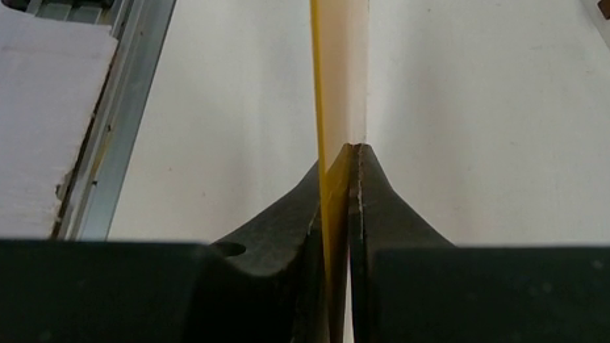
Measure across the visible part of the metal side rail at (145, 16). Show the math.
Real size ~ 5.2 cm
Edge pixels: (118, 8), (167, 23)
Size in pixels = sqrt((167 - 118)**2 + (23 - 8)**2) = 51 px
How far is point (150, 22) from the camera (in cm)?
52.5
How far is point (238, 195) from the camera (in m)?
0.447
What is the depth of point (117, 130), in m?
0.470
